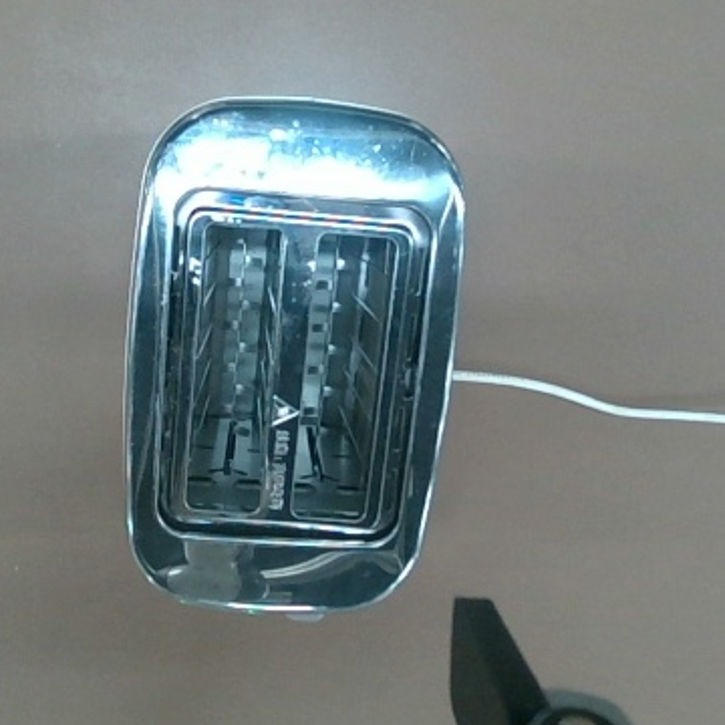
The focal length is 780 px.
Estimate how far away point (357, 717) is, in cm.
60.6
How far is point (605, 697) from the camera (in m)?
0.610
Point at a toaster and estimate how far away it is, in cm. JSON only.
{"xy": [286, 389], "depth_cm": 37.3}
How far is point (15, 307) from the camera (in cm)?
54.0
